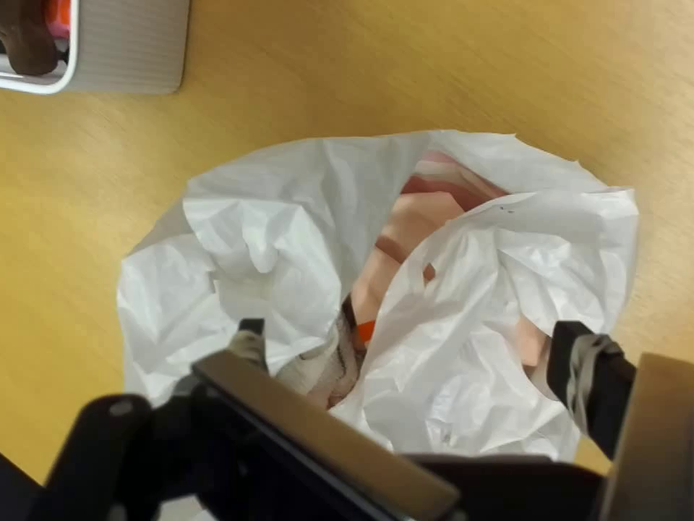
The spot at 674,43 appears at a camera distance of 39.7cm.
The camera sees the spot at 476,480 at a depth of 9.1cm.
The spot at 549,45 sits 41.5cm from the camera.
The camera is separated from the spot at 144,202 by 53.2cm.
